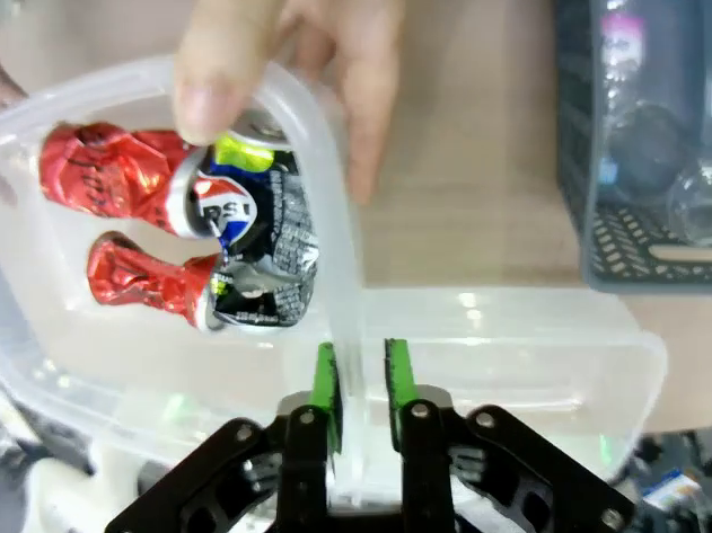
If you measured straight from the point at (135,113) to the point at (629,127) with a ruler, what would you get? Answer in a sentence.
=> From the point at (135,113) to the point at (629,127) it is 44.0 centimetres.
If you measured straight from the point at (604,283) to the point at (128,283) with a ruler, what would you get? Answer in a sentence.
=> From the point at (604,283) to the point at (128,283) it is 27.8 centimetres.
If you measured straight from the point at (144,114) to the point at (395,191) with a ruler, what would you get? Answer in a sentence.
=> From the point at (144,114) to the point at (395,191) it is 25.0 centimetres.
What's the z-distance of the point at (128,283) from the camera? Answer in a sentence.
=> Relative to the camera, the point at (128,283) sits at a depth of 21.3 centimetres.
Is the point at (135,113) set back farther from the camera than the point at (604,283)?
=> yes
Nearer to camera: the point at (629,127), or the point at (144,114)? Answer in a sentence.
=> Looking at the point at (629,127) and the point at (144,114), the camera sits closer to the point at (629,127).
